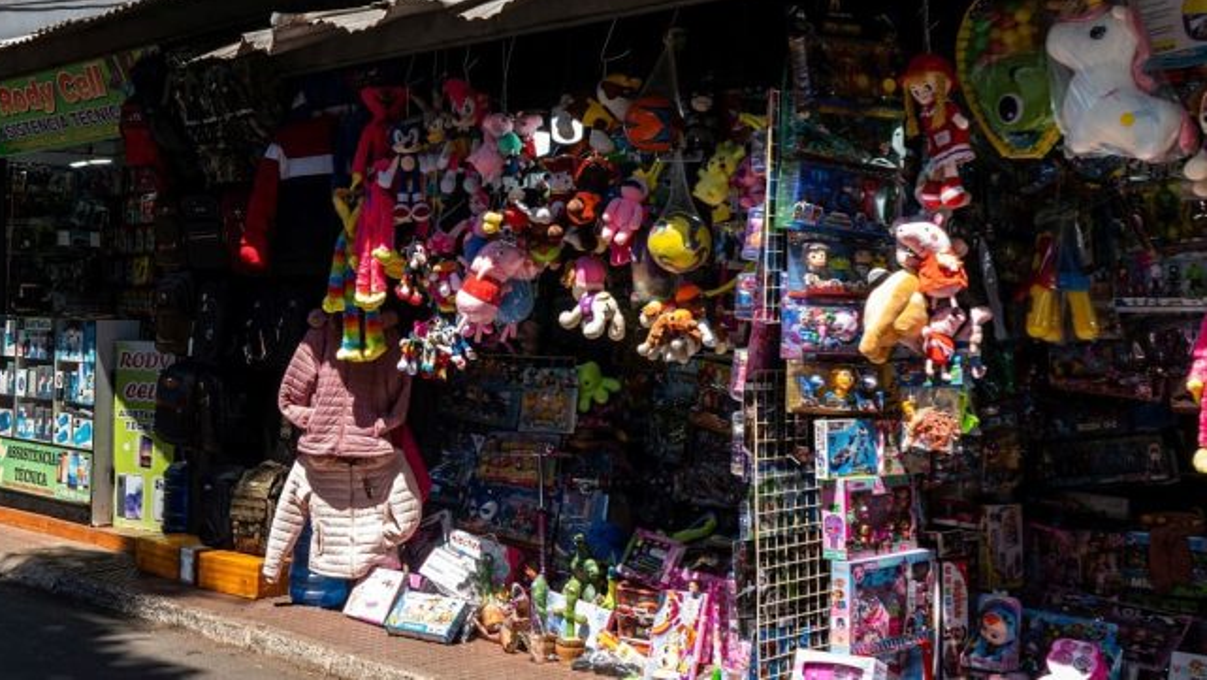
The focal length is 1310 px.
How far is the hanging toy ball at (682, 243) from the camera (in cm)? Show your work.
Opposite edges: (646, 243), (711, 243)
Actual span ≈ 28.7 cm
Span in the image = 711 − 646 = 65 px
Depth = focal length × actual span ÷ span in the image = 1310 × 28.7 ÷ 65 = 578.4 cm
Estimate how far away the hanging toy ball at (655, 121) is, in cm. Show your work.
Opposite edges: (623, 123), (680, 123)
Actual span ≈ 25.6 cm
Span in the image = 680 − 623 = 57 px
Depth = focal length × actual span ÷ span in the image = 1310 × 25.6 ÷ 57 = 588.4 cm
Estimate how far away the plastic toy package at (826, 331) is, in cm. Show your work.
Opposite edges: (781, 327), (861, 327)
Actual span ≈ 31.3 cm
Span in the image = 861 − 781 = 80 px
Depth = focal length × actual span ÷ span in the image = 1310 × 31.3 ÷ 80 = 512.5 cm
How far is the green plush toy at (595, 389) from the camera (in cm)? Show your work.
Opposite edges: (588, 361), (588, 411)
Actual span ≈ 27.1 cm
Span in the image = 411 − 361 = 50 px
Depth = focal length × actual span ÷ span in the image = 1310 × 27.1 ÷ 50 = 710.0 cm
